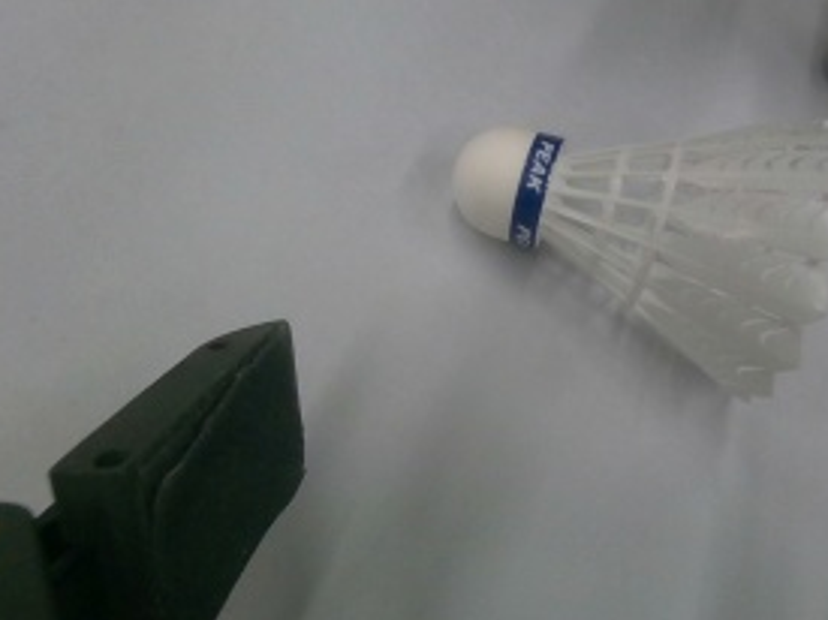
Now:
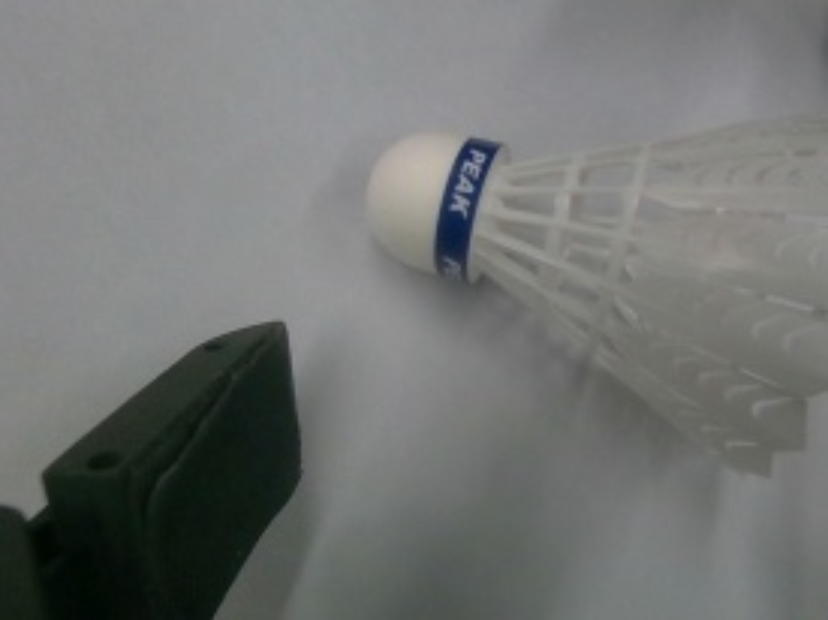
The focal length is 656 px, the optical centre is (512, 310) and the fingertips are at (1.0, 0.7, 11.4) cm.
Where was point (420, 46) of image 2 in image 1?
[481, 57]
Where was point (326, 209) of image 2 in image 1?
[413, 187]
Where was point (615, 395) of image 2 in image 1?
[645, 342]
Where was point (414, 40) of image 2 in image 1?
[476, 52]
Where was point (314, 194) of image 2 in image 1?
[403, 175]
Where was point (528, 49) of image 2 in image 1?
[569, 62]
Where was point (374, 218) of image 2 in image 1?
[461, 193]
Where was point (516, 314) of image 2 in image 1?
[565, 276]
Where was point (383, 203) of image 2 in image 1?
[469, 181]
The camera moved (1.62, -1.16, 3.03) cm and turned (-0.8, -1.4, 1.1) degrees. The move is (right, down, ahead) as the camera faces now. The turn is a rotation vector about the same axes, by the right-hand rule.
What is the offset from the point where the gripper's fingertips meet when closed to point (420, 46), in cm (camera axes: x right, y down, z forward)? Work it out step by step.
Match in image 1: (481, 57)
Lens distortion: small
Corrected for the turn = (481, 57) rotated by (0.8, 1.4, -1.1) degrees = (492, 47)
Parallax in x = 492 - 420 = 72 px
Pixels from centre = 492 - 512 = -20 px
Depth = (focal length * move right - pixels from centre * move ahead) / parallax = (656 * 1.62 - (-20) * 3.03) / 72 = (1062.72 - (-60.6)) / 72 = 1123.32 / 72 = 15.6 cm
Right of the camera = (x - centre x) * depth / focal length = (420 - 512) * 15.6 / 656 = -2.2 cm
Down from the camera = (y - centre y) * depth / focal length = (46 - 310) * 15.6 / 656 = -6.3 cm
Offset = (right, down, depth) - fingertips = (-2.2, -6.3, 15.6) - (1.0, 0.7, 11.4) = (-3.2, -7.0, 4.2) cm
Between the fingers? no
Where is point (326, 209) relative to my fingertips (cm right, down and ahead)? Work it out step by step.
Match in image 1: (413, 187)
Lens distortion: small
Corrected for the turn = (413, 187) rotated by (0.8, 1.4, -1.1) degrees = (427, 180)
Parallax in x = 427 - 326 = 101 px
Pixels from centre = 427 - 512 = -85 px
Depth = (focal length * move right - pixels from centre * move ahead) / parallax = (656 * 1.62 - (-85) * 3.03) / 101 = (1062.72 - (-257.55)) / 101 = 1320.27 / 101 = 13.1 cm
Right of the camera = (x - centre x) * depth / focal length = (326 - 512) * 13.1 / 656 = -3.7 cm
Down from the camera = (y - centre y) * depth / focal length = (209 - 310) * 13.1 / 656 = -2.0 cm
Offset = (right, down, depth) - fingertips = (-3.7, -2.0, 13.1) - (1.0, 0.7, 11.4) = (-4.7, -2.7, 1.7) cm
Between the fingers? no
